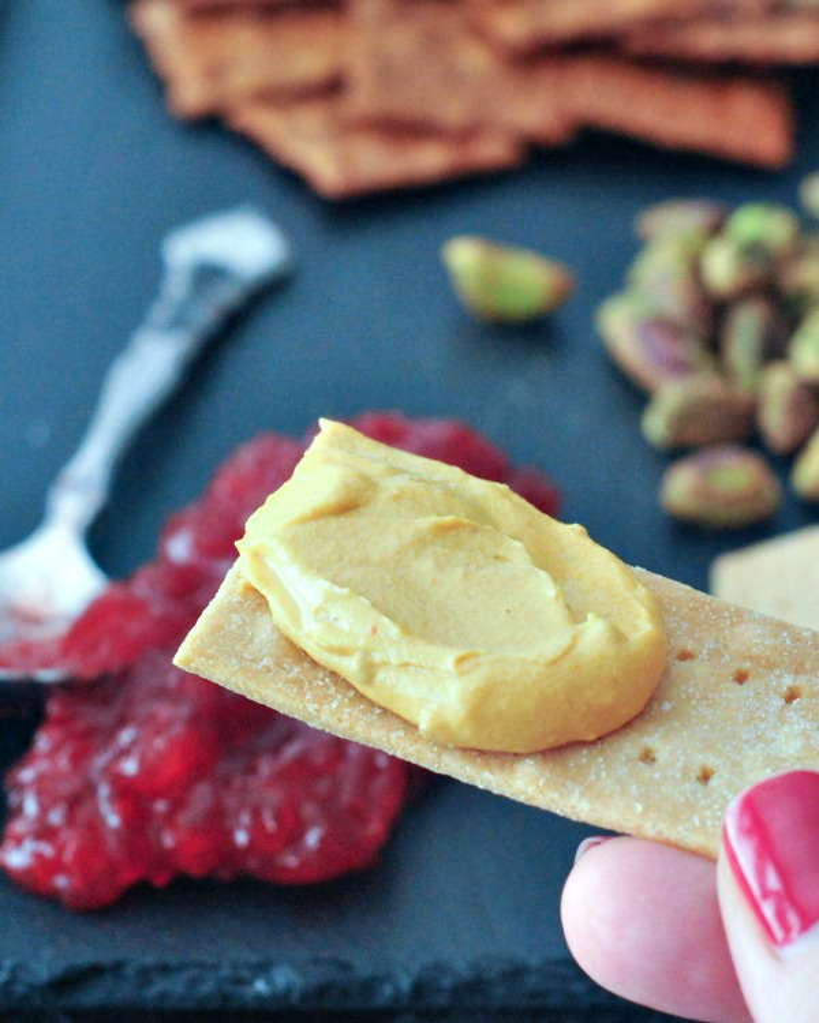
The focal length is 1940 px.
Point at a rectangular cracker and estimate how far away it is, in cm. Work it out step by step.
Pixel: (366, 147)
Edges: (227, 120), (522, 161)
Span in pixels = √((522 − 227)² + (161 − 120)²) = 298 px
Real span ≈ 4.9 cm
Distance = focal length × real span / span in pixels = 1940 × 4.9 / 298 = 31.9 cm
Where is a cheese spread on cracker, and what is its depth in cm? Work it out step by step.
Pixel: (452, 600)
Edges: (264, 506), (649, 694)
Span in pixels = √((649 − 264)² + (694 − 506)²) = 428 px
Real span ≈ 4.2 cm
Distance = focal length × real span / span in pixels = 1940 × 4.2 / 428 = 19.0 cm
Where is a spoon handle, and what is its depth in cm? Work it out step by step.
Pixel: (154, 366)
Edges: (53, 521), (247, 218)
Span in pixels = √((247 − 53)² + (521 − 218)²) = 360 px
Real span ≈ 5.3 cm
Distance = focal length × real span / span in pixels = 1940 × 5.3 / 360 = 28.6 cm
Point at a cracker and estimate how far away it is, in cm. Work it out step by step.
Pixel: (602, 780)
Edges: (176, 660), (815, 737)
Span in pixels = √((815 − 176)² + (737 − 660)²) = 644 px
Real span ≈ 6.3 cm
Distance = focal length × real span / span in pixels = 1940 × 6.3 / 644 = 19.0 cm
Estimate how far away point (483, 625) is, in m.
0.189
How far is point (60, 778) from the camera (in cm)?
23.3
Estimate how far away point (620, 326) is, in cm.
29.3
